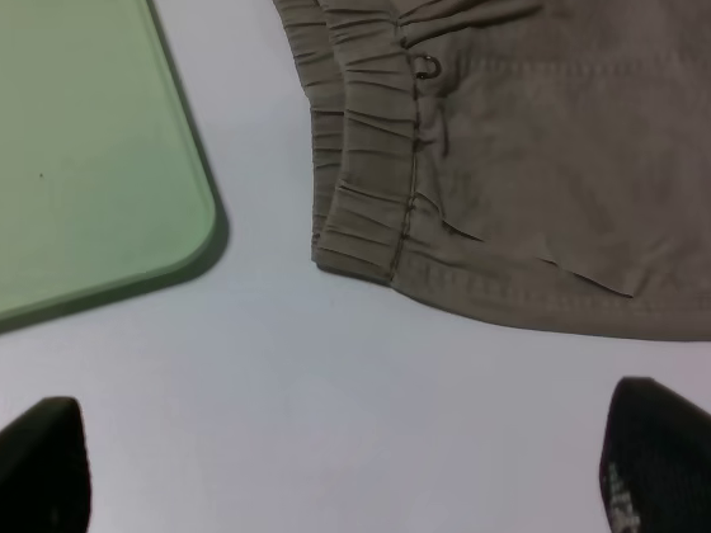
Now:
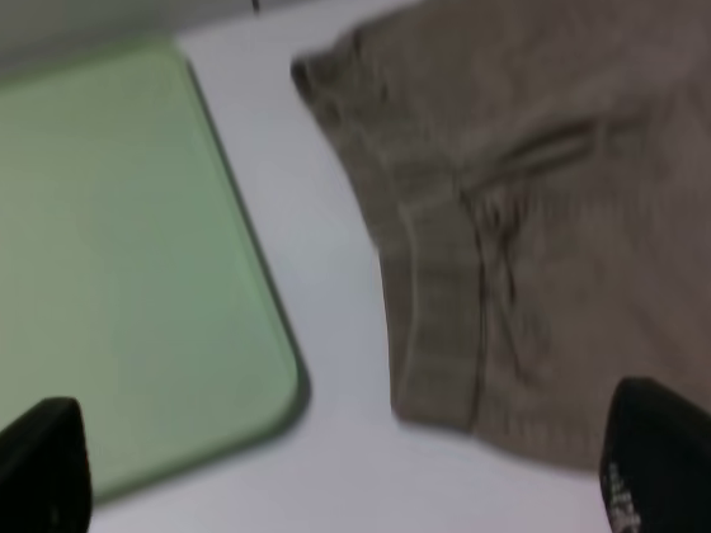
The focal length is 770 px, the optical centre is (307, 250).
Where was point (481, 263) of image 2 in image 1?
[417, 115]
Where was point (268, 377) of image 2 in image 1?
[184, 218]
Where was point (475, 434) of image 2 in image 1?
[395, 284]
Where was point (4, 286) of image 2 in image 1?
out of view
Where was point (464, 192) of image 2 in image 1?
[405, 41]
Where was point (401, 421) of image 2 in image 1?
[321, 267]
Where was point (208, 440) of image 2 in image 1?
[115, 277]
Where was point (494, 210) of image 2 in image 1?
[435, 62]
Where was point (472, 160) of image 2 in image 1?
[417, 8]
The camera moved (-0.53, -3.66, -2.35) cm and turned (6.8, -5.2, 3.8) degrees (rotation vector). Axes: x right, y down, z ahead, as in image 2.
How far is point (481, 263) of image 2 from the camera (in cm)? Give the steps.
Match in image 1: (417, 115)
Lens distortion: small
Without the rotation = (417, 115) rotated by (-6.8, 5.2, -3.8) degrees = (481, 197)
Shift in y = 197 - 263 = -66 px
Pixels from centre = 197 - 250 = -53 px
Depth = (focal length * move down - pixels from centre * move ahead) / shift = (770 * (-3.66) - (-53) * (-2.35)) / (-66) = (-2818.2 - 124.55) / (-66) = -2942.75 / (-66) = 44.6 cm
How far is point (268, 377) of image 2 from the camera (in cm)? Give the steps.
Match in image 1: (184, 218)
Lens distortion: small
Without the rotation = (184, 218) rotated by (-6.8, 5.2, -3.8) degrees = (256, 315)
Shift in y = 315 - 377 = -62 px
Pixels from centre = 315 - 250 = 65 px
Depth = (focal length * move down - pixels from centre * move ahead) / shift = (770 * (-3.66) - 65 * (-2.35)) / (-62) = (-2818.2 - (-152.75)) / (-62) = -2665.45 / (-62) = 43.0 cm
